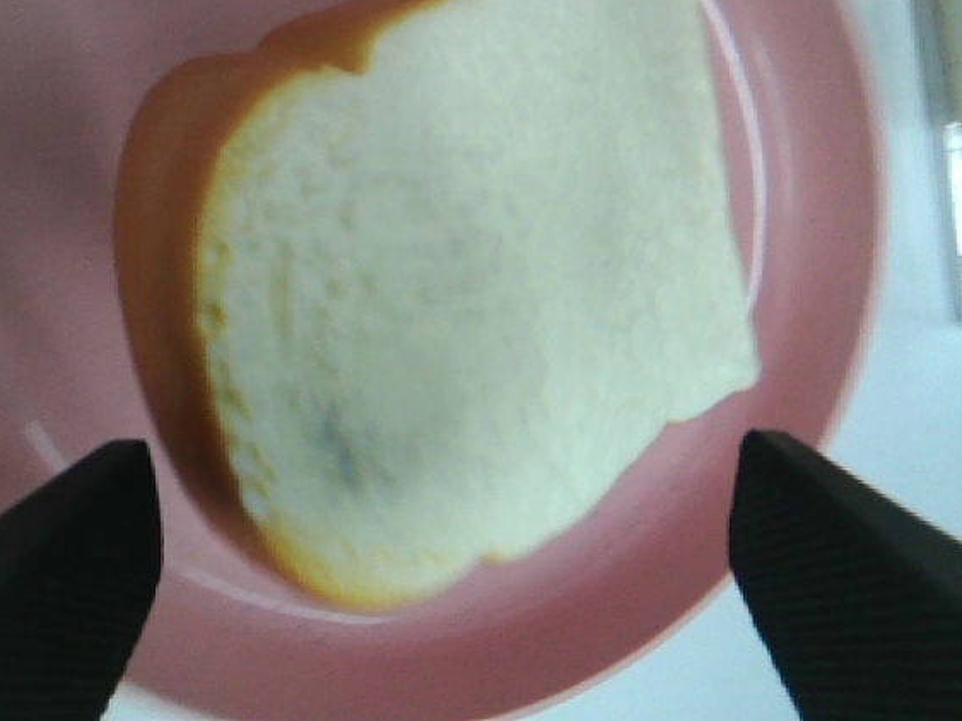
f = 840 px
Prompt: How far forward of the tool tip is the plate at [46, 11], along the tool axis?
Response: 2.1 inches.

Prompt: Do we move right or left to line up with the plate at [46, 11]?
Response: Left.

